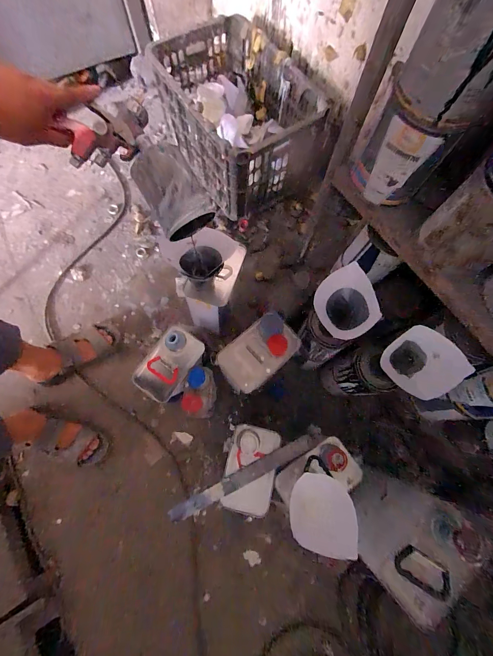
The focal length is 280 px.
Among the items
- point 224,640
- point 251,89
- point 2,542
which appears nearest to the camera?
point 224,640

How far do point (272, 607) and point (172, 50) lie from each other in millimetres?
1472

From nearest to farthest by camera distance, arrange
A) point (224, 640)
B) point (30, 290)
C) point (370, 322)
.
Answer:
point (370, 322) → point (224, 640) → point (30, 290)

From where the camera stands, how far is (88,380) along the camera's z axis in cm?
81.0

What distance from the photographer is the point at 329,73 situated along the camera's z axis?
2.604 feet

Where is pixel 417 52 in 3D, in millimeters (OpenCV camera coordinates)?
(184, -297, 306)

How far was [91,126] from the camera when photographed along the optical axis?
419 millimetres

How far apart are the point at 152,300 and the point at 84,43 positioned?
3.184 ft

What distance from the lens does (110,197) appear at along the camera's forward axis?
3.287 feet

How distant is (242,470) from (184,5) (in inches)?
62.66

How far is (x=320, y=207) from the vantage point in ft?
3.113

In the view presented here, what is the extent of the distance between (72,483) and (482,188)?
39.90 inches

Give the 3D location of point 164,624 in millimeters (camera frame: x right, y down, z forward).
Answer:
(-181, 658, 630)

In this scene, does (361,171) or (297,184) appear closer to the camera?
(361,171)

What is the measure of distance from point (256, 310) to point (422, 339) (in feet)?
1.513

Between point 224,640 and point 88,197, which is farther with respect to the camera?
point 88,197

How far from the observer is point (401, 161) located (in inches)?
15.19

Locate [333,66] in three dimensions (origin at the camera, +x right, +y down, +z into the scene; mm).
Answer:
(238, -714, 776)

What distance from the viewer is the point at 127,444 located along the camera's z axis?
76.6 centimetres

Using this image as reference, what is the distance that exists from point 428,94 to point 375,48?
3.66 inches

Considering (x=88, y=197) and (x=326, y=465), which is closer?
(x=326, y=465)

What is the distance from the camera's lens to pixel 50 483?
2.474ft

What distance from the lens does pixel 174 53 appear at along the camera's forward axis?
85.7cm
